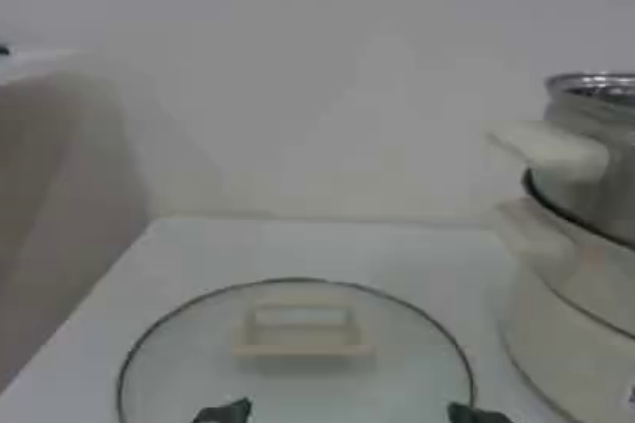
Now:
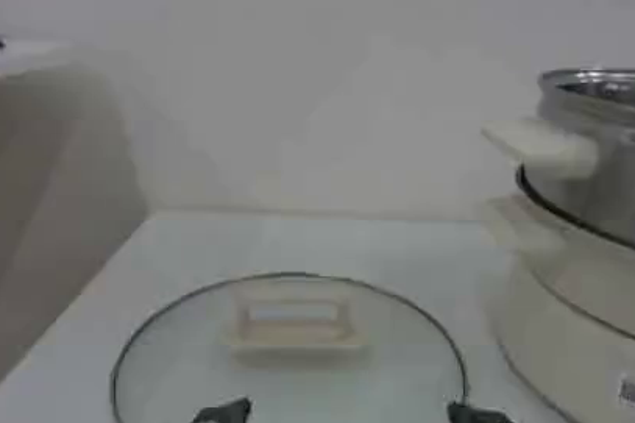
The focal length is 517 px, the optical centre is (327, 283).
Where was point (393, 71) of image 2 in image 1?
[397, 76]
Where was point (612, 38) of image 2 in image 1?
[616, 42]
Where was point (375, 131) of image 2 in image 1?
[379, 136]
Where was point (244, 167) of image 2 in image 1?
[248, 173]
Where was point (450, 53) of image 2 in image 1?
[454, 58]
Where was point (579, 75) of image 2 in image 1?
[585, 80]
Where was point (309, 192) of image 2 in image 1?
[313, 197]
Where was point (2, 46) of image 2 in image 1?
[8, 53]
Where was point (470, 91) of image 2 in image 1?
[474, 96]
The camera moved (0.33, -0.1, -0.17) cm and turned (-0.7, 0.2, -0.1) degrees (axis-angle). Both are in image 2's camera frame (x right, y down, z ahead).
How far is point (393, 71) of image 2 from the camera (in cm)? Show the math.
In image 1: (397, 76)
Lens distortion: small
With the camera's turn undone = (397, 76) rotated by (0.7, -0.2, 0.1) degrees = (396, 69)
Shift in x = 396 - 393 = 3 px, too small to triangulate
Depth by eye: about 61.9 cm
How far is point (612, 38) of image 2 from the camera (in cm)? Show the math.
In image 1: (616, 42)
Lens distortion: small
With the camera's turn undone = (616, 42) rotated by (0.7, -0.2, 0.1) degrees = (616, 35)
Shift in x = 616 - 612 = 4 px, too small to triangulate
Depth by eye: about 58.4 cm
